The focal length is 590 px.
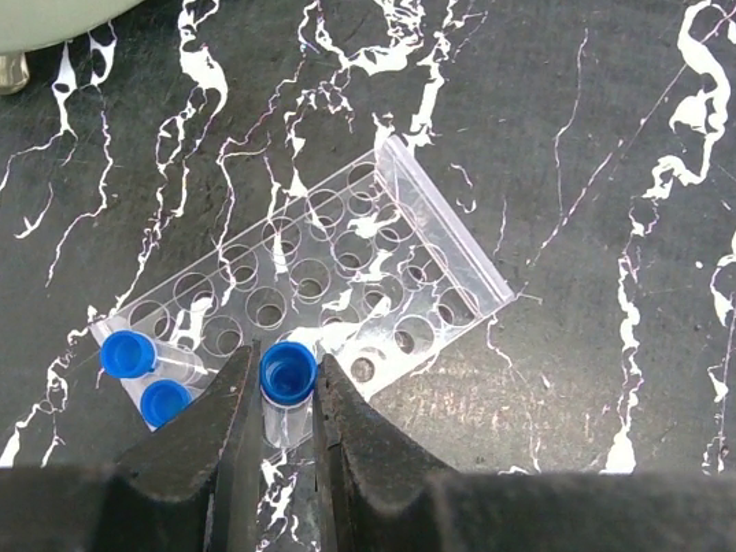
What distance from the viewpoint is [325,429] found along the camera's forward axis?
0.096 meters

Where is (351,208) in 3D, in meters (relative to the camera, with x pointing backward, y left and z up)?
(-0.253, 0.008, 0.028)

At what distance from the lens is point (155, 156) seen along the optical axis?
0.251 meters

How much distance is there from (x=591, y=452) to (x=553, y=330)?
50mm

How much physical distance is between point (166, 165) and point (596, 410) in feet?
0.674

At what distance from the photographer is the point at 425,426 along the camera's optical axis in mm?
238

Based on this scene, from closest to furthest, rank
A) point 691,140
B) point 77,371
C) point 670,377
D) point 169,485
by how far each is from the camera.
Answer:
point 169,485 → point 77,371 → point 670,377 → point 691,140

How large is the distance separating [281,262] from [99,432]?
10.1 cm

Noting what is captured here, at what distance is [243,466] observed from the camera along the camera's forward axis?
8.6 cm

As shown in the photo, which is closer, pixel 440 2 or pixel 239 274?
pixel 239 274

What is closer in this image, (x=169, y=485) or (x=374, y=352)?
(x=169, y=485)

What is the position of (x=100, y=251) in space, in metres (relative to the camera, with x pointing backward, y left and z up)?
(-0.240, 0.113, 0.011)

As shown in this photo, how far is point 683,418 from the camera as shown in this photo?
249 mm

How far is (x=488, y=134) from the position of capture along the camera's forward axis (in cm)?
26.7

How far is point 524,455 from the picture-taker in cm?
24.0

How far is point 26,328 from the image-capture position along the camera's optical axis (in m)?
0.231

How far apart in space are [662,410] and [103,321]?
0.229m

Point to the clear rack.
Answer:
(330, 270)

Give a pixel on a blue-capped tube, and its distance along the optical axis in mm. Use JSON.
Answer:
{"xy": [285, 374], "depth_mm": 141}
